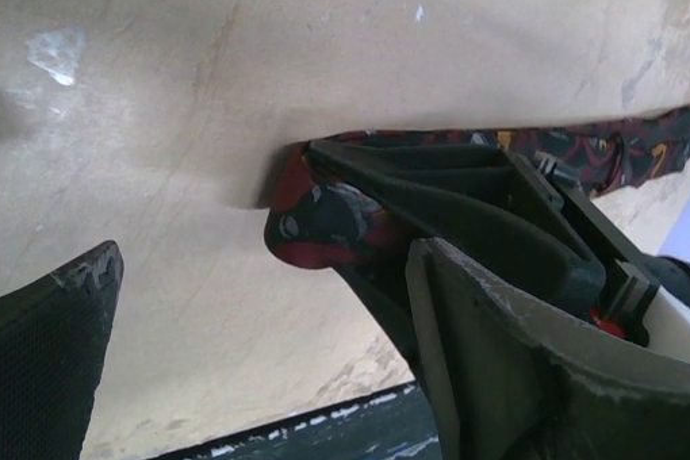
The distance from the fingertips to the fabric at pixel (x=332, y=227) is 6.7 centimeters.
